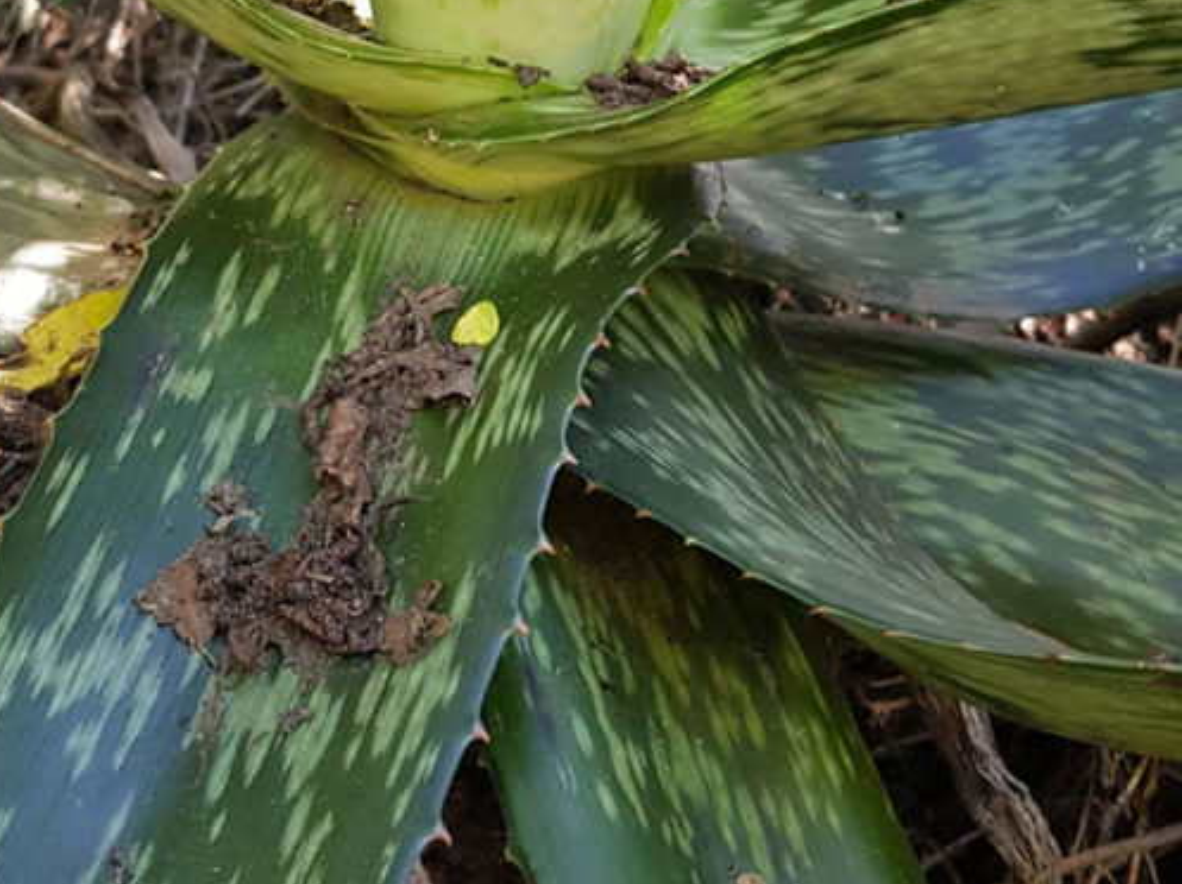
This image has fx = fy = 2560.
| camera-to-yellow leaf fragment located at (48,348) distance | 68 cm |
| distance between the dead leaf debris located at (336,519) and the yellow leaf fragment located at (48,348) | 14 cm |
| dist point (84,243) to the spotted aloe leaf located at (705,799) | 24 cm |
